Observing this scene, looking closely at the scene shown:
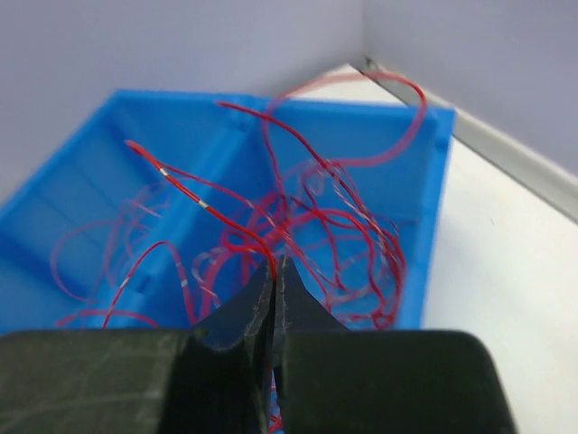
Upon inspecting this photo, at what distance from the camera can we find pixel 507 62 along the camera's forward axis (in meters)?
0.330

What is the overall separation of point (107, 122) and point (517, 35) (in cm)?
37.7

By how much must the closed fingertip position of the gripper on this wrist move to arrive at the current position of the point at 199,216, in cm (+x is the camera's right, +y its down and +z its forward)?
(-5.4, -2.1, 8.0)

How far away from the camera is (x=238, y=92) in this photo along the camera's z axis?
0.467 metres

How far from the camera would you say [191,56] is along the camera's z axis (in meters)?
0.409

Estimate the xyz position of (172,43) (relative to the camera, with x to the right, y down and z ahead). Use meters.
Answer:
(-0.130, -0.194, 0.391)

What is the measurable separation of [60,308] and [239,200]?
194 mm

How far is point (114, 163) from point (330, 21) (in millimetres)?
325

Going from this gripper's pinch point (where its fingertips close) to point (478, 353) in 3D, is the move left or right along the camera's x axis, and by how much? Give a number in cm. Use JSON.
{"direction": "right", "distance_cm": 2.3}

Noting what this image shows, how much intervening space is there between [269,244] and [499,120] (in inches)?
10.81

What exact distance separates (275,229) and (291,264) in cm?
17.5

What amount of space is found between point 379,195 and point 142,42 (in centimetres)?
29.7

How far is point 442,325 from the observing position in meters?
0.266

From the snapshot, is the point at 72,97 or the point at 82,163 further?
the point at 72,97

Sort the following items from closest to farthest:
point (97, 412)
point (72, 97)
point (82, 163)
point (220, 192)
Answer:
point (97, 412), point (220, 192), point (82, 163), point (72, 97)

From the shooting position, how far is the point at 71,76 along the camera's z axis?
366 millimetres

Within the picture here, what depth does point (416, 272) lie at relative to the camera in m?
0.176

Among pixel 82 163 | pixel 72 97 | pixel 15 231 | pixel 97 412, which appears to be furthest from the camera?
pixel 72 97

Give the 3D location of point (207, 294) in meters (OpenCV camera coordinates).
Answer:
(-0.057, 0.051, 0.244)

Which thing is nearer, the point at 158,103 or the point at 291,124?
the point at 291,124

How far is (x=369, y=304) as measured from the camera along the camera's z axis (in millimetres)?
274

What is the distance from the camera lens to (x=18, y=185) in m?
0.412

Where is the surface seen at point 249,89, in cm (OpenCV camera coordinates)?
(-5.4, -17.2, 47.1)

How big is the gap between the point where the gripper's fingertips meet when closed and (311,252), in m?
0.164

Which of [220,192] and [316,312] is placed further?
[220,192]

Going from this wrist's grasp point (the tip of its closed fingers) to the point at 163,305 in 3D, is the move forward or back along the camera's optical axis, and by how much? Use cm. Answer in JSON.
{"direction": "forward", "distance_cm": 5.8}

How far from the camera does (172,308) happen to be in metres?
0.216
